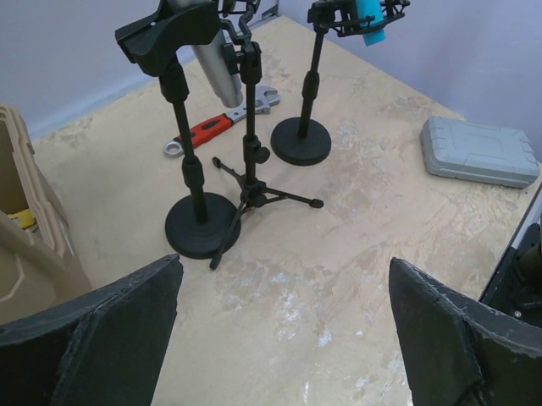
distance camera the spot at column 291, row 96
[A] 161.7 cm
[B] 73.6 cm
[B]
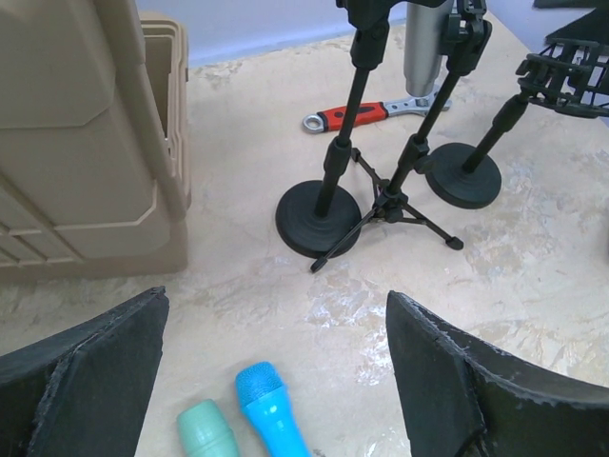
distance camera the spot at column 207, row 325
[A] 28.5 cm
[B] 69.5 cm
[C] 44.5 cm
[C]
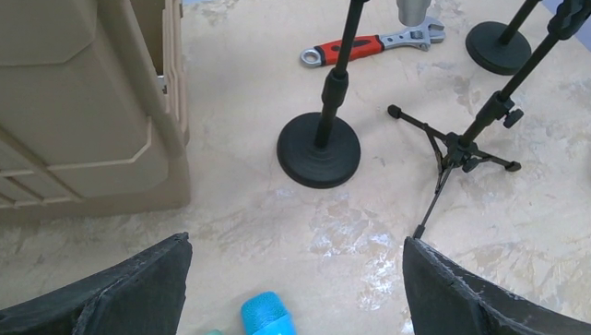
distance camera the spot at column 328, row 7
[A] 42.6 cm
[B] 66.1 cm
[B]
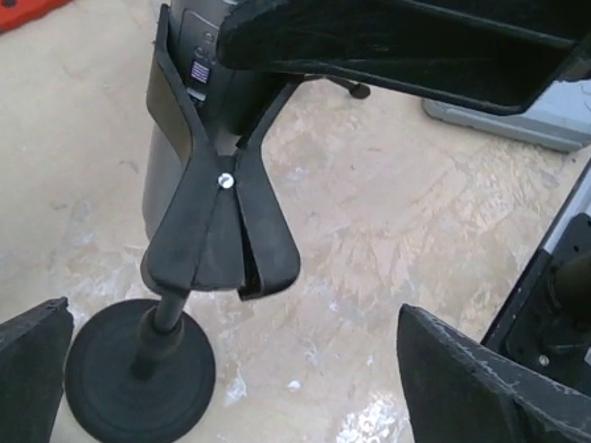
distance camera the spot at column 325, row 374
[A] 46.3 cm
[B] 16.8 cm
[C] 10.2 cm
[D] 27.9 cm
[A]
